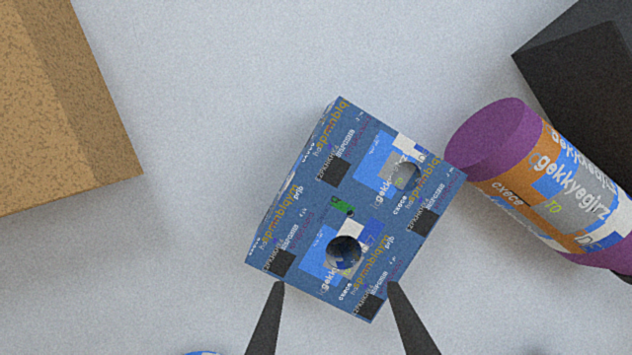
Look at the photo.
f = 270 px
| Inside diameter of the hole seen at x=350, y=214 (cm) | 0.5 |
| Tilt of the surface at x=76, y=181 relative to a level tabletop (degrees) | 0 |
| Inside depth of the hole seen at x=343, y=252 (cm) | 3.5 |
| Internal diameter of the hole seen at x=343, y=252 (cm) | 2.1 |
